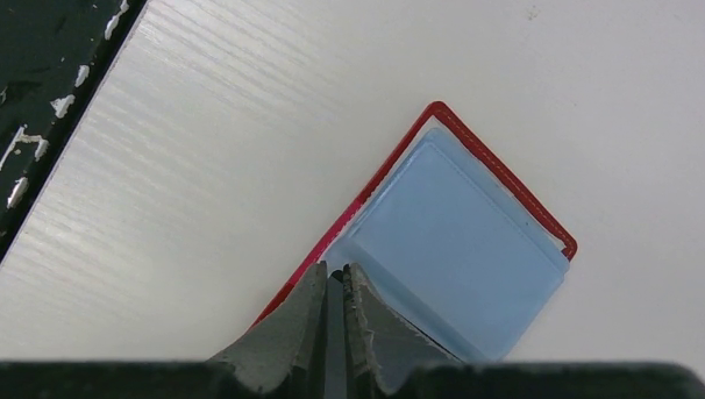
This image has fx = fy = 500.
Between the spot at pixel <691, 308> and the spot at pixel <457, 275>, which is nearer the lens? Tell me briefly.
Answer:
It's the spot at pixel <457, 275>.
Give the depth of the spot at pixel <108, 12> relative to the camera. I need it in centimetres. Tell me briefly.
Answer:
Roughly 17.9 centimeters.
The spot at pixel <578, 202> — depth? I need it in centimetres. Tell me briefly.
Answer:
25.0 centimeters.
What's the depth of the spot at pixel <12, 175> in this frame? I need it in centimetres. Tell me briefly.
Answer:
16.9 centimeters.
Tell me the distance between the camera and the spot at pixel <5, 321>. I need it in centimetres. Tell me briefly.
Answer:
Maybe 17.0 centimeters.
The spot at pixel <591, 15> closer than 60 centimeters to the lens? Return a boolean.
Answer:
True
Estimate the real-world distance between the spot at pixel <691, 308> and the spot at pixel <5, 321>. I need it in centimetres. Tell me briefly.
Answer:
Approximately 32.6 centimeters.
